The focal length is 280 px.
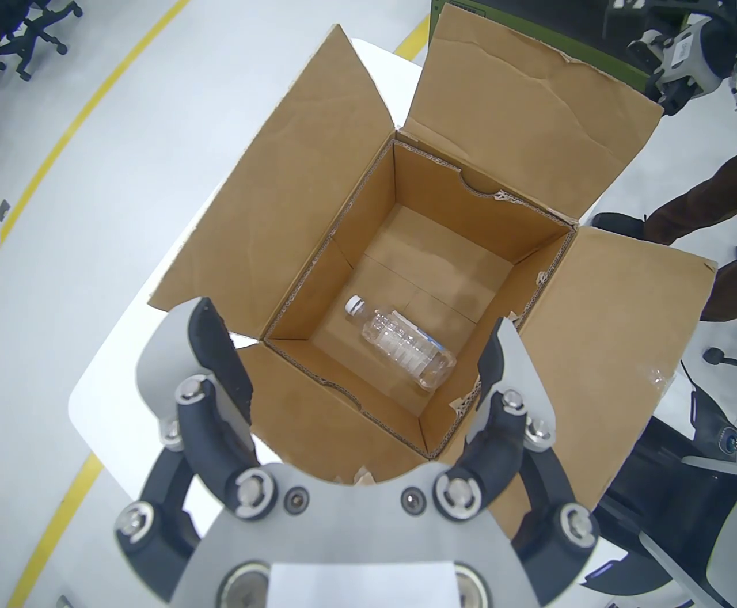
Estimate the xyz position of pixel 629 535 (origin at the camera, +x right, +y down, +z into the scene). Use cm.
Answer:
(62.5, 52.9, 55.3)

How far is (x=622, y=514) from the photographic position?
0.564m

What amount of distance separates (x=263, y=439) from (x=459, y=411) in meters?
0.202

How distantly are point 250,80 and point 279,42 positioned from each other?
0.862 feet

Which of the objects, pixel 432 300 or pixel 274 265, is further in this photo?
pixel 432 300

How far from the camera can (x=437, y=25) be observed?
25.1 centimetres

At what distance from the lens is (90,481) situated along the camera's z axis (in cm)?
116.4

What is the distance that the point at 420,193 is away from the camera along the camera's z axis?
0.407 metres

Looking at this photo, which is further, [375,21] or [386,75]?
[375,21]

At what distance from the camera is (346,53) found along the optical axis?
0.821 ft

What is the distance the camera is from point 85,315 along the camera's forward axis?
50.19 inches

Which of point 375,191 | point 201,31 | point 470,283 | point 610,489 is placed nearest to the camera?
point 375,191

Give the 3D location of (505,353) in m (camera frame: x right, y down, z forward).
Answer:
(0.055, 0.018, 0.103)

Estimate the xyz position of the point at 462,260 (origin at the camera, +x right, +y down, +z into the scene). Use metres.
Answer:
(0.171, -0.076, 0.451)

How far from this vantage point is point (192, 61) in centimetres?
140.8

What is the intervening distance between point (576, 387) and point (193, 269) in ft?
1.158

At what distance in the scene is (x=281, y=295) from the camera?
1.046 ft

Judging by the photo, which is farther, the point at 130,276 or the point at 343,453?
the point at 130,276

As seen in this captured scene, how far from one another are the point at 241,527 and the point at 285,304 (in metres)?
0.284

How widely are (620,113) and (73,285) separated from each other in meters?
1.997

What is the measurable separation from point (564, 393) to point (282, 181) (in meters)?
0.324

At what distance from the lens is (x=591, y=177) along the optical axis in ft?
0.847

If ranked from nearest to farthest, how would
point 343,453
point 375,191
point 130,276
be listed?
point 343,453 < point 375,191 < point 130,276
